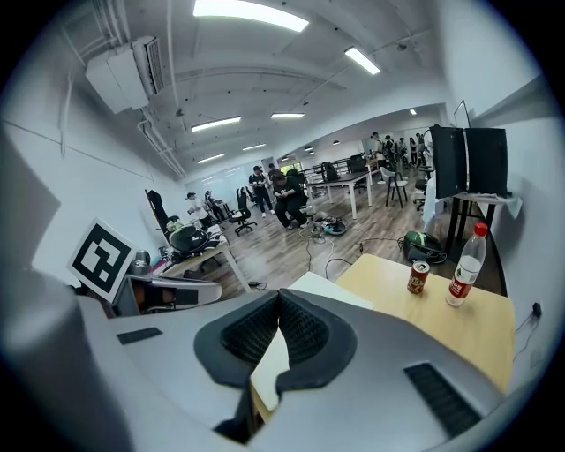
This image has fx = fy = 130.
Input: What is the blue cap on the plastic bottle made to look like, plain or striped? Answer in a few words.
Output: The cap is red, not blue.
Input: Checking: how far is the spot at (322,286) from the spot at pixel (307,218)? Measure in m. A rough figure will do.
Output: ~2.6 m
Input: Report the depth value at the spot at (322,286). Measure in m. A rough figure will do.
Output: ~0.4 m
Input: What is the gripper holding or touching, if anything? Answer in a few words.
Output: Nothing that can be seen
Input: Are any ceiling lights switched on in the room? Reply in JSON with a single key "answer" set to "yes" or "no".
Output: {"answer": "yes"}
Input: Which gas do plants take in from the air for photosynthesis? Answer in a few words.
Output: Carbon dioxide
